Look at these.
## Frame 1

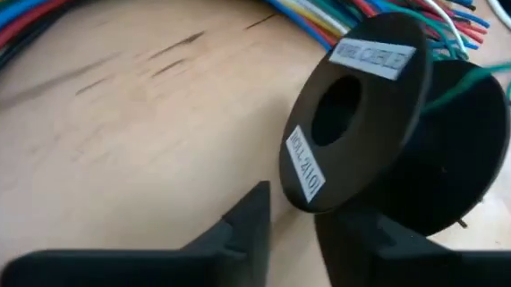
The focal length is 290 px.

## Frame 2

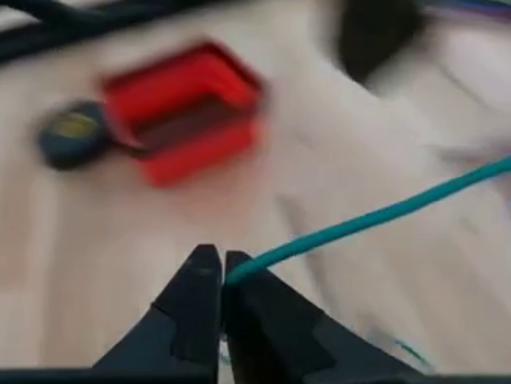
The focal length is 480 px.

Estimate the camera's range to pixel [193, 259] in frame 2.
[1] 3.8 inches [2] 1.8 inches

[1]

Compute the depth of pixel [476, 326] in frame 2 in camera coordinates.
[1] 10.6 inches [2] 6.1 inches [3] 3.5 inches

[1]

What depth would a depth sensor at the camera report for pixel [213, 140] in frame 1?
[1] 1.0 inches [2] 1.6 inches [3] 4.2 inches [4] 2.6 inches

[3]

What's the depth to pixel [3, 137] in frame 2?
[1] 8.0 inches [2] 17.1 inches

[2]

